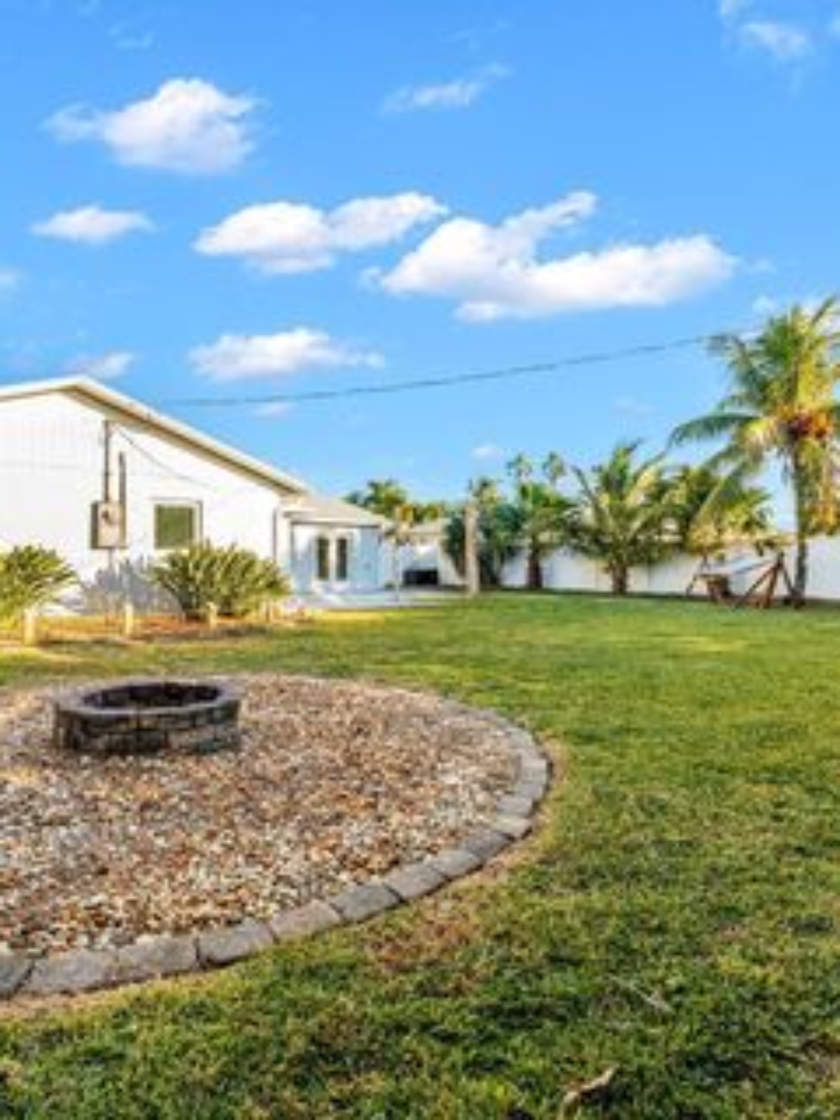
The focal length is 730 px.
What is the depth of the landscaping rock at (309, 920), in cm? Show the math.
Edges: (272, 932), (337, 910)
Actual size ≈ 25.0 cm
Size in the image = sqrt((337 - 272)^2 + (932 - 910)^2) = 69 px
Depth = focal length * actual size / size in the image = 730 * 25.0 / 69 = 264.5 cm
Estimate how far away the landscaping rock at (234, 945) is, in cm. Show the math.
Edges: (198, 953), (271, 933)
Actual size ≈ 26.4 cm
Size in the image = sqrt((271 - 198)^2 + (953 - 933)^2) = 76 px
Depth = focal length * actual size / size in the image = 730 * 26.4 / 76 = 253.6 cm
